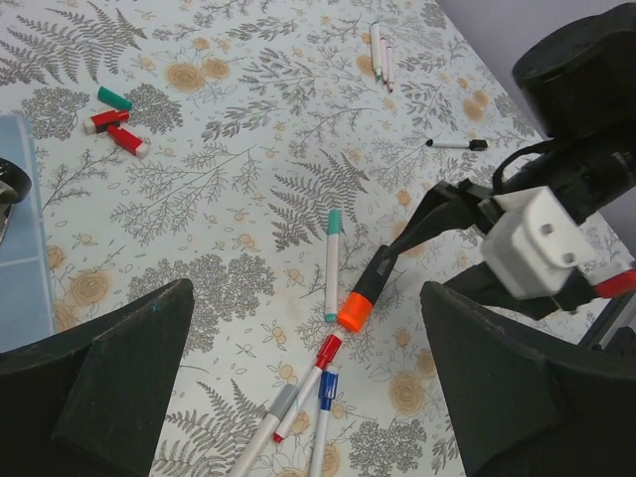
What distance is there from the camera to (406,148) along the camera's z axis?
0.518 meters

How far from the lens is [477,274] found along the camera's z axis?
33.3 centimetres

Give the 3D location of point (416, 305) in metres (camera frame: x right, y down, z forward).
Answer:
(0.118, 0.070, 0.432)

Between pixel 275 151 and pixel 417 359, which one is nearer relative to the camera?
pixel 417 359

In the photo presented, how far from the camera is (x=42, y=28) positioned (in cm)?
39.1

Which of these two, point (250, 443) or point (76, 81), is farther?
point (76, 81)

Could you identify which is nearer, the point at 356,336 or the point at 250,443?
the point at 250,443

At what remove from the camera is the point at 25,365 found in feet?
0.224

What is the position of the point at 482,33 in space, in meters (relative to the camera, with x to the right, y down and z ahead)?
(0.309, -0.374, 0.691)

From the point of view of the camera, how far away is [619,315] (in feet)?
1.813

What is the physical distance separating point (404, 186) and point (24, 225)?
1.310 feet

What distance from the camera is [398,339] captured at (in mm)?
408

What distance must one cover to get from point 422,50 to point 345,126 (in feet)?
0.793

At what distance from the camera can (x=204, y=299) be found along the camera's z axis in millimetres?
351

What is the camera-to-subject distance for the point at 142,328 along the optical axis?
0.105 meters

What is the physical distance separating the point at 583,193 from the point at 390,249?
153mm

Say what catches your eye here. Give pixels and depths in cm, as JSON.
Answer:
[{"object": "white block", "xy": [537, 238], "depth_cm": 20.0}]

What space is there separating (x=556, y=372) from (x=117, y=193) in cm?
37.0
